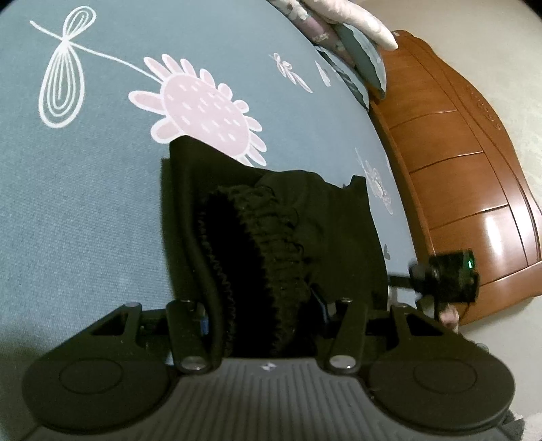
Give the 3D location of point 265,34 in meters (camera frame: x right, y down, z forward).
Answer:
(-0.010, -0.412, 0.414)

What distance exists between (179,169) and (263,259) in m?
0.08

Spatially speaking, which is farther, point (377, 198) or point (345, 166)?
point (377, 198)

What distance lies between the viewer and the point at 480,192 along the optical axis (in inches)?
28.88

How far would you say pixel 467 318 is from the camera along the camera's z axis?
0.66m

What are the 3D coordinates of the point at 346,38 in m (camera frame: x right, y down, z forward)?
(0.321, -0.814, 0.809)

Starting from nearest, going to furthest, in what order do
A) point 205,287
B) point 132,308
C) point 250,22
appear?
point 132,308 < point 205,287 < point 250,22

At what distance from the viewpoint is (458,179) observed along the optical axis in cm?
79.5

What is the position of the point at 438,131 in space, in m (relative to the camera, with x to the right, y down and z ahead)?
(0.754, -0.447, 0.889)

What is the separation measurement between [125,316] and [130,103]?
13.9cm

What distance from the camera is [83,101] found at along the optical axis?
0.11 m

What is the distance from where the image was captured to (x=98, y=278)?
0.10m

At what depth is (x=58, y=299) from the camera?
0.266 feet

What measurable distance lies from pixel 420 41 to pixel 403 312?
1.86m

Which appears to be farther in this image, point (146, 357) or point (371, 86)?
point (371, 86)

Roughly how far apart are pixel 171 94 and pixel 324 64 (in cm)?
80.6

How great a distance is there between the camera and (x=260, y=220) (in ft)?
0.41

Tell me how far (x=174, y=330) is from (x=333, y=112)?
59.0 cm

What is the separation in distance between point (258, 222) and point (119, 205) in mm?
77

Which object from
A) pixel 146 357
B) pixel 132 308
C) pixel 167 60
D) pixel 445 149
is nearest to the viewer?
pixel 146 357

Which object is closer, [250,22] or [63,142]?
[63,142]

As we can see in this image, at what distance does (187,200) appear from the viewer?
5.28 inches

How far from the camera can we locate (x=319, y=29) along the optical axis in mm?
784
